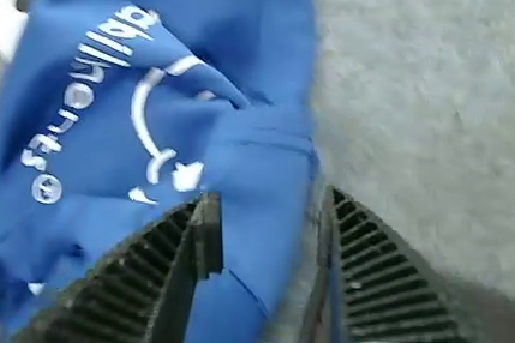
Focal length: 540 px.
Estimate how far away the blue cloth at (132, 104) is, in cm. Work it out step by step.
Physical size ~ 15.0 cm
Opposite edges: (13, 60), (314, 171)
Size in the image = sqrt((314 - 13)**2 + (171 - 60)**2) = 321 px
Distance from the camera = focal length * physical size / size in the image = 540 * 15.0 / 321 = 25.2 cm
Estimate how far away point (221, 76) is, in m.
0.26
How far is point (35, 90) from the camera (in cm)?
25.2
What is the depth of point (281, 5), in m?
0.27
